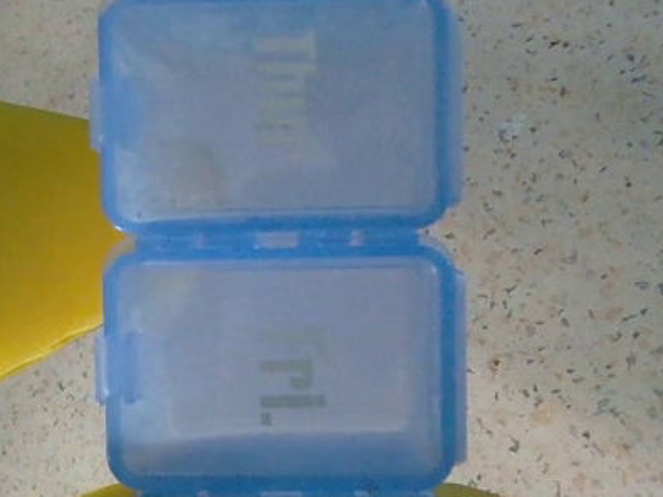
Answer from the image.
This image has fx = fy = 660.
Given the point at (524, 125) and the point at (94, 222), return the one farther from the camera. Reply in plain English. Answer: Of the point at (524, 125) and the point at (94, 222), the one with the larger depth is the point at (524, 125).
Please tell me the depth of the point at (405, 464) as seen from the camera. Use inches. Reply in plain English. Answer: The point at (405, 464) is at a depth of 3 in.
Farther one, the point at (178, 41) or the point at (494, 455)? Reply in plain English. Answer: Of the point at (178, 41) and the point at (494, 455), the more remote from the camera is the point at (494, 455).
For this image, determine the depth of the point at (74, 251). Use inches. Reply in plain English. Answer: Looking through the camera, the point at (74, 251) is about 4 in away.
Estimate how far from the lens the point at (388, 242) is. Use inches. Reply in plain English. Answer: The point at (388, 242) is at a depth of 3 in.
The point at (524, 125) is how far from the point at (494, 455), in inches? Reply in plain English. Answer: The distance from the point at (494, 455) to the point at (524, 125) is 4 in.
